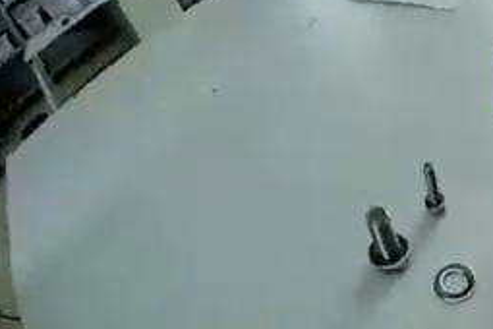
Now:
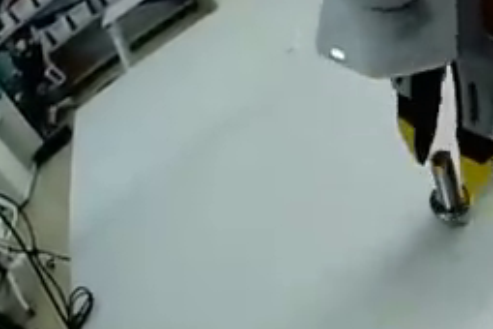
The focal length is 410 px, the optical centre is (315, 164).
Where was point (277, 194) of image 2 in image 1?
[216, 245]
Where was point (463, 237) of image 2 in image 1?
[401, 276]
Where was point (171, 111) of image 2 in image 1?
[100, 159]
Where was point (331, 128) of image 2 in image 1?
[261, 173]
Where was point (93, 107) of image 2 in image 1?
[26, 149]
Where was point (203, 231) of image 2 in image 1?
[149, 287]
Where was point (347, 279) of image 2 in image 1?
[295, 327]
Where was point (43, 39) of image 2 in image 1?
out of view
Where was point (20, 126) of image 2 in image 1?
out of view
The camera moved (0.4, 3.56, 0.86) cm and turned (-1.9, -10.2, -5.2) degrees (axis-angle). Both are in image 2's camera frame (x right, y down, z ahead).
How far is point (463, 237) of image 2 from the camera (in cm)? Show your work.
Match in image 1: (401, 276)
Lens distortion: too large to triangulate
Depth: about 31.7 cm
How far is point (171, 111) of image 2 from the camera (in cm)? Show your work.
Match in image 1: (100, 159)
Lens distortion: too large to triangulate
Depth: about 74.1 cm
